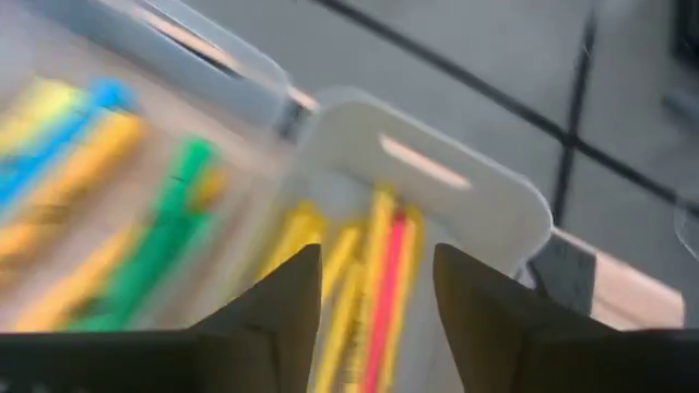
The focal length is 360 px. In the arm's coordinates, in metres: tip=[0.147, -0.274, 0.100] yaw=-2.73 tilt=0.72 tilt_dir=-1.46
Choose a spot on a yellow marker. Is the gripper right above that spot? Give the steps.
Yellow marker: at (413, 235)
Spot straight below the gripper: (316, 287)
Offset right in the image: about 0.061 m
Offset up in the image: about 0.035 m
Image right, in the arm's axes = (cos(yaw), sin(yaw)) = (cos(-2.73), sin(-2.73)) = (-0.916, -0.400)
Image up, in the arm's axes = (-sin(yaw), cos(yaw)) = (0.400, -0.916)
Move = offset right * image right + offset up * image up = 0.061 * (-0.916, -0.400) + 0.035 * (0.400, -0.916) = (-0.042, -0.056) m
New position = tip + move = (0.147, -0.274) + (-0.042, -0.056) = (0.105, -0.330) m
Length of the move = sqrt((-0.042)^2 + (-0.056)^2) = 0.070 m
Lined up (within 0.02 m)? 0.070 >= 0.02, so no
